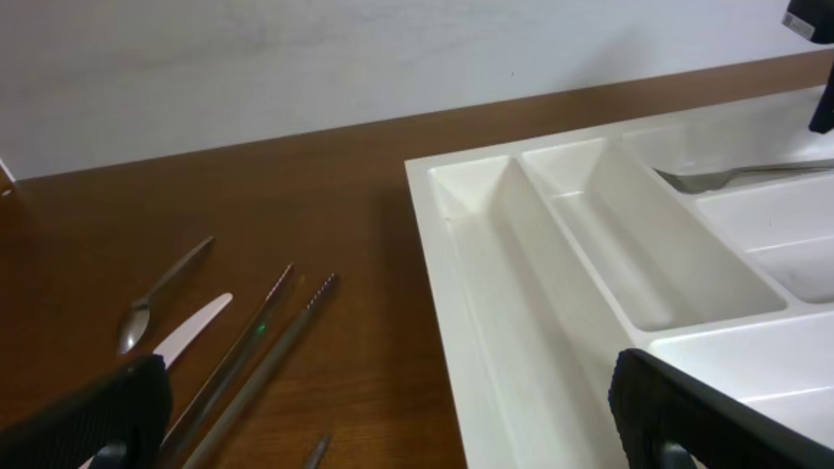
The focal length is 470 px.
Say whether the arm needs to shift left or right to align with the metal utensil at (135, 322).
left
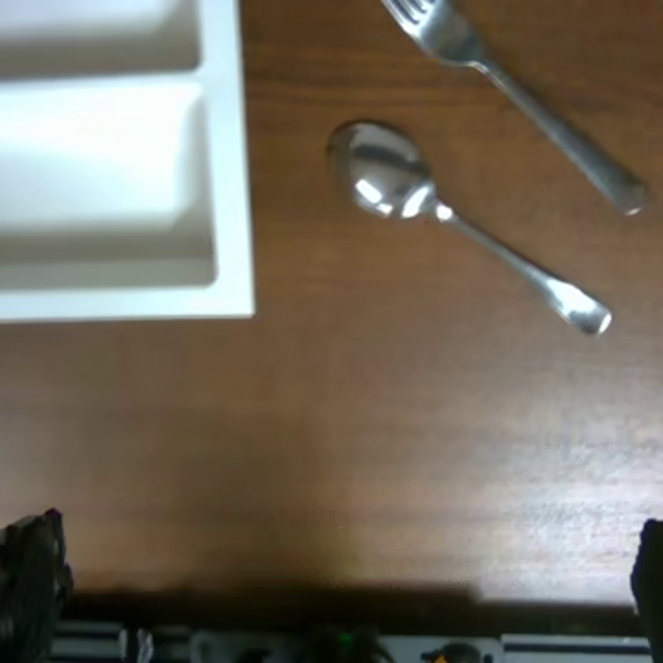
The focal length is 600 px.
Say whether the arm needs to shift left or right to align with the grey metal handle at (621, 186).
right
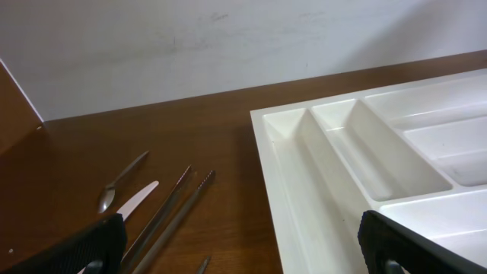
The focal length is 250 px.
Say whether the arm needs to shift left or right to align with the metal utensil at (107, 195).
left
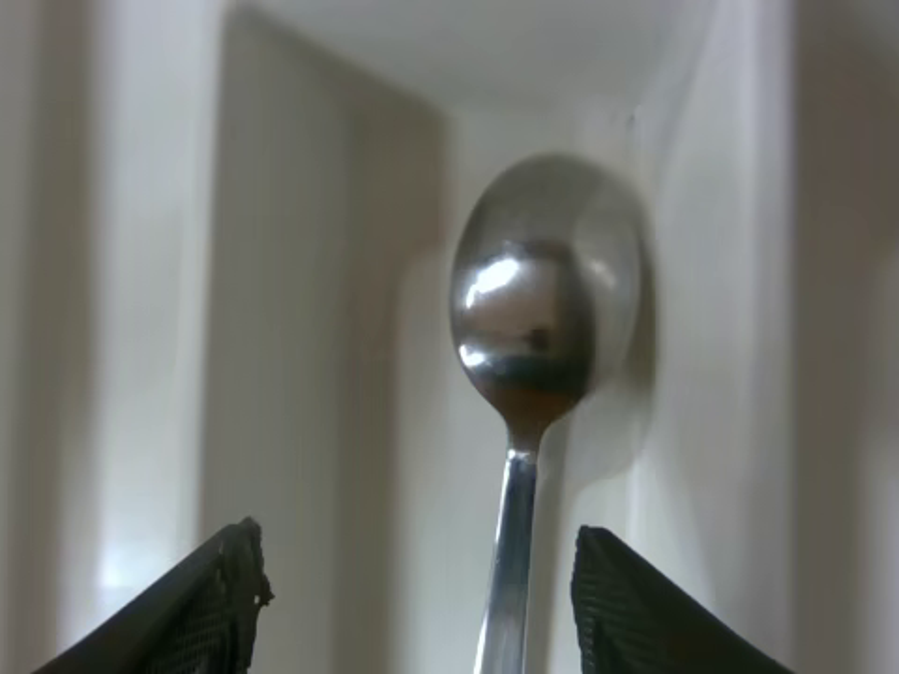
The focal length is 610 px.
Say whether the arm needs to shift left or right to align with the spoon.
right
